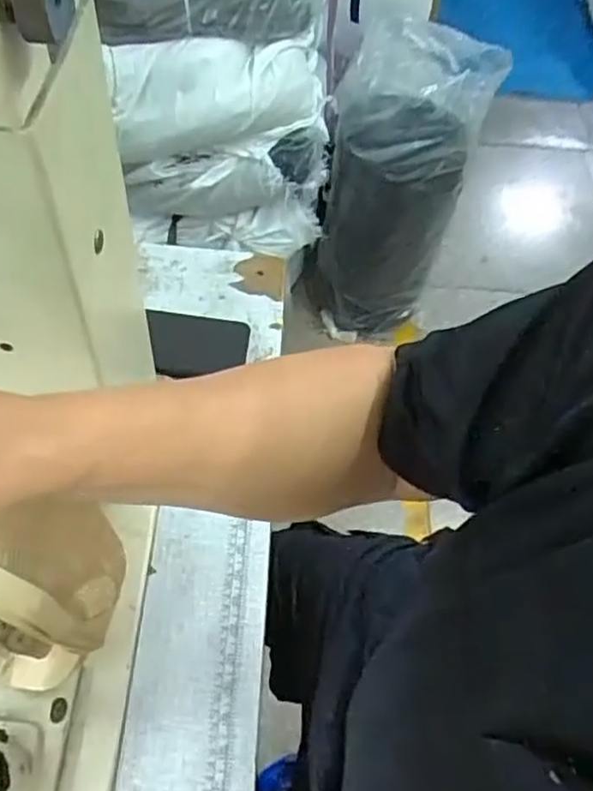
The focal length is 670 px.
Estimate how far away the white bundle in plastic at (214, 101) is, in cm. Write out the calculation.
Opposite edges: (111, 107), (325, 72)
Real size: about 39.0 cm
Size in the image = sqrt((325 - 111)^2 + (107 - 72)^2) = 217 px
Depth = focal length * real size / size in the image = 670 * 39.0 / 217 = 120.4 cm
